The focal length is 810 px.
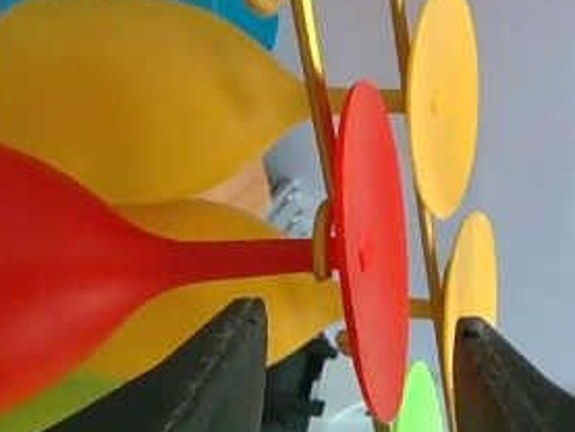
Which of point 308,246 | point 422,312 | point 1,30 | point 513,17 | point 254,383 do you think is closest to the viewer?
point 254,383

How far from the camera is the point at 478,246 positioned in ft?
0.987

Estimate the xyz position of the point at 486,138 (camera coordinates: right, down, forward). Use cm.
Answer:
(20.7, -8.0, 82.5)

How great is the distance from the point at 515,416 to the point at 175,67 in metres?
0.216

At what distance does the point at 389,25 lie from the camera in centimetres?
81.1

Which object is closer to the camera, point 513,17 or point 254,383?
point 254,383

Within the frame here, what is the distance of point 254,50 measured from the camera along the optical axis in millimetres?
290

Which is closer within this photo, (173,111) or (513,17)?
(173,111)

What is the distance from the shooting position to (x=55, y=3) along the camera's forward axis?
307mm

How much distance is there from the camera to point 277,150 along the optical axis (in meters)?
0.941

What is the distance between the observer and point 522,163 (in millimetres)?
821

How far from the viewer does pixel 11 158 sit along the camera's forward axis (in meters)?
0.200

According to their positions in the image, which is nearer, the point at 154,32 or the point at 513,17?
the point at 154,32

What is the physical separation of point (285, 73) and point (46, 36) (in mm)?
86

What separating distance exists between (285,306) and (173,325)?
0.141 ft

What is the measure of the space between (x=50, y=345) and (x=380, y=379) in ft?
0.255

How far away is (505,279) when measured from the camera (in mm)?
897

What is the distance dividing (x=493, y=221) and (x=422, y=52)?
0.662 meters

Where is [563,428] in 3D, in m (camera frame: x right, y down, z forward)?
(0.030, 0.023, 0.085)

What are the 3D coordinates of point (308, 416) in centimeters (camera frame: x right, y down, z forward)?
(1.7, 15.3, 62.4)

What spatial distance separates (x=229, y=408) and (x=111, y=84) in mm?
198

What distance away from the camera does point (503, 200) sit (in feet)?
2.790

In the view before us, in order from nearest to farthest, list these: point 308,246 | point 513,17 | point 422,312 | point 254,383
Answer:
1. point 254,383
2. point 308,246
3. point 422,312
4. point 513,17
